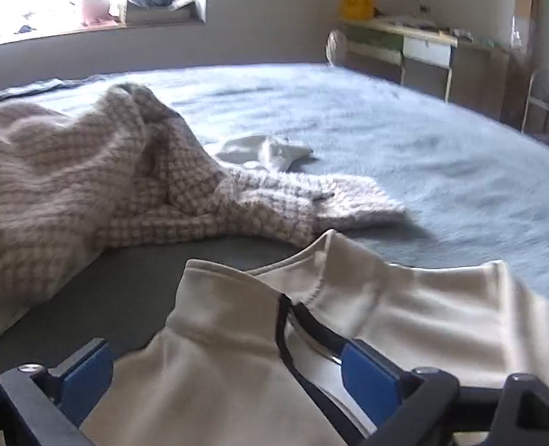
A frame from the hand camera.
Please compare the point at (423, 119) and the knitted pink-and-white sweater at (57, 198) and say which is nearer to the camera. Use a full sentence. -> Of the point at (423, 119) and the knitted pink-and-white sweater at (57, 198), the one in front from the camera's view is the knitted pink-and-white sweater at (57, 198).
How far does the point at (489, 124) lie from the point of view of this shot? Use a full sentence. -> Along the camera's viewing axis, the point at (489, 124) is 98.3cm out.
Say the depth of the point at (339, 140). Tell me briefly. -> From the lens, the point at (339, 140) is about 75.2cm away.
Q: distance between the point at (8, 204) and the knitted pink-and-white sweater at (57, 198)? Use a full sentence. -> The distance of the point at (8, 204) from the knitted pink-and-white sweater at (57, 198) is about 4.3cm.
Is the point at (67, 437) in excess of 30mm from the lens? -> Yes
